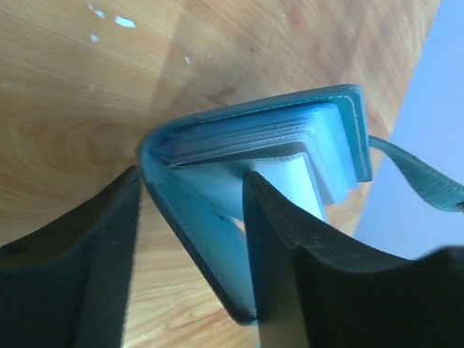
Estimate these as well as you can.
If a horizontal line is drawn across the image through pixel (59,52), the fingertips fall below it.
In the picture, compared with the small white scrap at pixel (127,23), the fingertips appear lower.
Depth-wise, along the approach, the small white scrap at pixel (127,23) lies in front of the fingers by 3.0 centimeters.
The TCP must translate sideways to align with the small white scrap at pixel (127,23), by 2.3 centimeters left.
